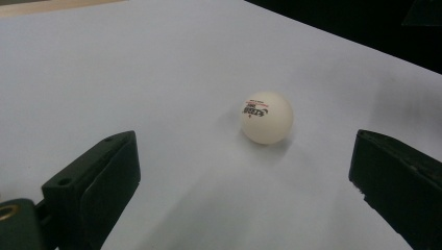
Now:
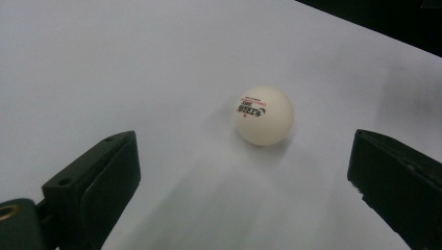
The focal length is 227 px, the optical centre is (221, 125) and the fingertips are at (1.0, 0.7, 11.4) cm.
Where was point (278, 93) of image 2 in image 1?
[279, 96]
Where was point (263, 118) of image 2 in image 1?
[266, 118]
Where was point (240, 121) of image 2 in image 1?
[245, 121]
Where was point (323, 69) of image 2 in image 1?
[320, 79]
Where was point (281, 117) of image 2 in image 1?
[283, 117]
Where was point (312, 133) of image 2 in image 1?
[310, 135]
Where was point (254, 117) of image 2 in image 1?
[258, 117]
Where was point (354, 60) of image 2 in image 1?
[349, 72]
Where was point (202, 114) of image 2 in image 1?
[210, 116]
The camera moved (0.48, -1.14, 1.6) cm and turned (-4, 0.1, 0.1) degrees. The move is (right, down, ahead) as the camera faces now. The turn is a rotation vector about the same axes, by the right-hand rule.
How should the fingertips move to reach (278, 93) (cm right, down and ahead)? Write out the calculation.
In image 1: (279, 96)
Lens distortion: small
With the camera's turn undone = (279, 96) rotated by (4, -0.1, -0.1) degrees = (279, 80)
Disparity in y = 80 − 93 = -13 px
Pixels from centre = 80 − 125 = -45 px
Depth = (focal length × move down − pixels from centre × move ahead) ÷ disparity = (227 × (-1.14) − (-45) × 1.6) ÷ (-13) = (-258.78 − (-72)) ÷ (-13) = -186.78 ÷ (-13) = 14.4 cm
Right of the camera = (x − centre x) × depth ÷ focal length = (278 − 221) × 14.4 ÷ 227 = 3.6 cm
Down from the camera = (y − centre y) × depth ÷ focal length = (93 − 125) × 14.4 ÷ 227 = -2.0 cm
Offset = (right, down, depth) − fingertips = (3.6, -2.0, 14.4) − (1.0, 0.7, 11.4) = (2.6, -2.7, 3.0) cm
Would closing now pinch that exact spot? no
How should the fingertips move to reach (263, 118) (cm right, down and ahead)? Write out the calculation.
In image 1: (266, 118)
Lens distortion: small
With the camera's turn undone = (266, 118) rotated by (4, -0.1, -0.1) degrees = (266, 102)
Disparity in y = 102 − 118 = -16 px
Pixels from centre = 102 − 125 = -23 px
Depth = (focal length × move down − pixels from centre × move ahead) ÷ disparity = (227 × (-1.14) − (-23) × 1.6) ÷ (-16) = (-258.78 − (-36.8)) ÷ (-16) = -221.98 ÷ (-16) = 13.9 cm
Right of the camera = (x − centre x) × depth ÷ focal length = (263 − 221) × 13.9 ÷ 227 = 2.6 cm
Down from the camera = (y − centre y) × depth ÷ focal length = (118 − 125) × 13.9 ÷ 227 = -0.4 cm
Offset = (right, down, depth) − fingertips = (2.6, -0.4, 13.9) − (1.0, 0.7, 11.4) = (1.6, -1.1, 2.5) cm
Would closing now pinch that exact spot? no
